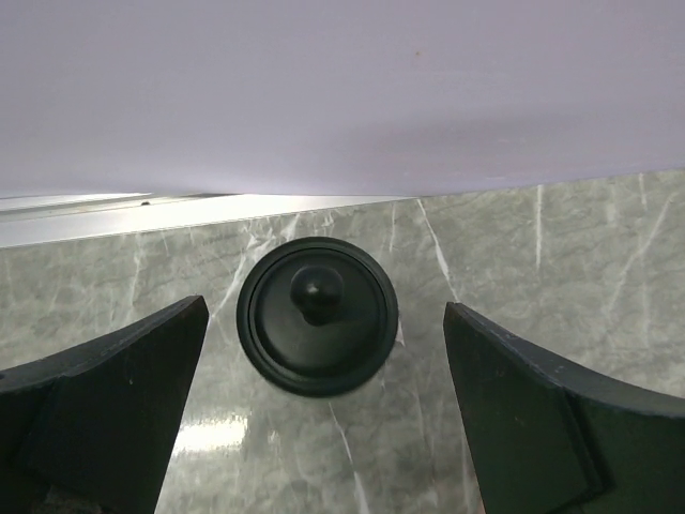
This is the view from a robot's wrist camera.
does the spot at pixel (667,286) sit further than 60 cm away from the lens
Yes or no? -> No.
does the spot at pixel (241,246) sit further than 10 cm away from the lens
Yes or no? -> Yes.
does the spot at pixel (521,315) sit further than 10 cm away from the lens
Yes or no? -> Yes.
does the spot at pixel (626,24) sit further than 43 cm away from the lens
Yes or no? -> No.
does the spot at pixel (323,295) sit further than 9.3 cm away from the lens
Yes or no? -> Yes.
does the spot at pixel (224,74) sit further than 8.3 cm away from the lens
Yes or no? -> Yes.
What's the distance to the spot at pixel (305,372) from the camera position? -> Approx. 15.3 cm.
